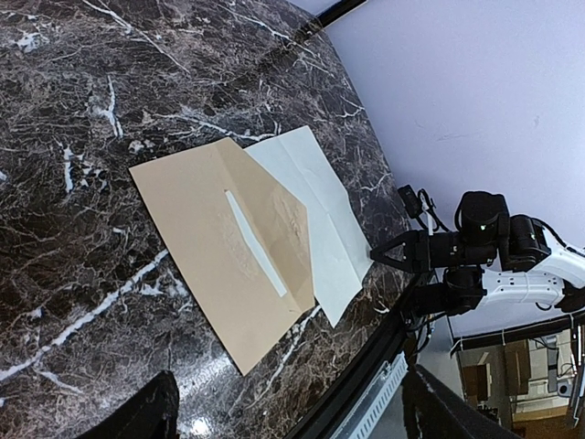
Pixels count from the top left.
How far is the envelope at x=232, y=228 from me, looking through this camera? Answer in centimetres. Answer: Close to 31.4 centimetres.
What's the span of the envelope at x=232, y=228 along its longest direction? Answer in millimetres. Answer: Estimated 217 millimetres.
